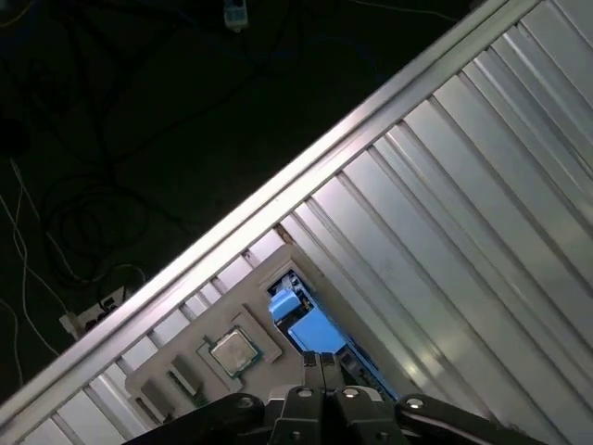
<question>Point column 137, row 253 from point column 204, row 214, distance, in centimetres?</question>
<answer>Roughly 24.7cm</answer>
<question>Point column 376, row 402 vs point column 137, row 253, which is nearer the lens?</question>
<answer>Point column 376, row 402</answer>
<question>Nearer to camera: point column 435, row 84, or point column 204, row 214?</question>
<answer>Point column 435, row 84</answer>
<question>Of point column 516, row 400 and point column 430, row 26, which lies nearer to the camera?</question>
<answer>Point column 516, row 400</answer>
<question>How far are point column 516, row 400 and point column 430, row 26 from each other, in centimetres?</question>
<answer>Roughly 122.0cm</answer>
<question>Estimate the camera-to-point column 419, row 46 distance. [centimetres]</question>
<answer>Roughly 121.0cm</answer>
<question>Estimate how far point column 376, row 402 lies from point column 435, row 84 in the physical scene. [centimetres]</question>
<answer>Roughly 33.9cm</answer>
